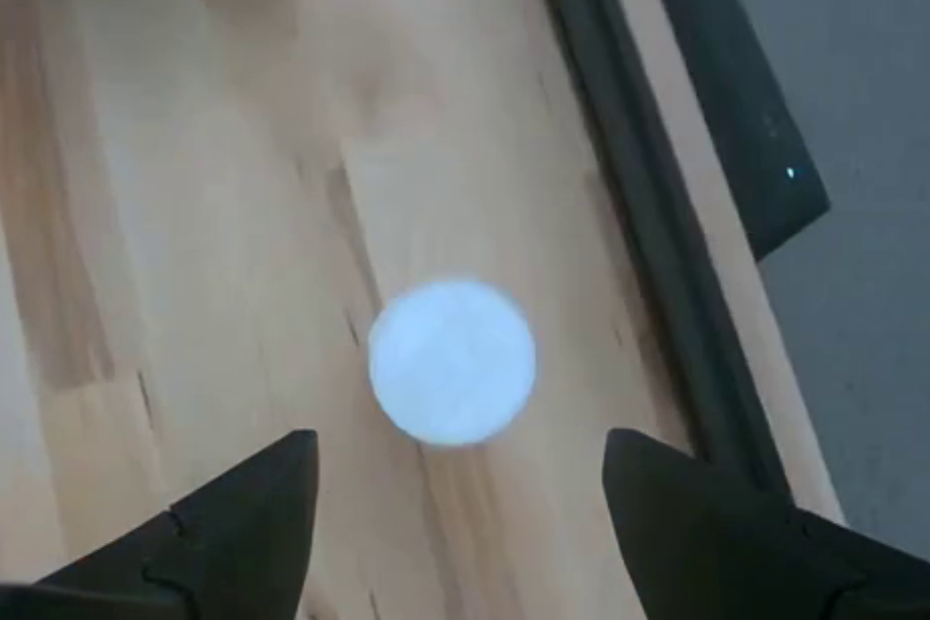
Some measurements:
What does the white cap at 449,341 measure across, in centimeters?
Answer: ~4 cm
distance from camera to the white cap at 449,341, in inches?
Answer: ~7 in
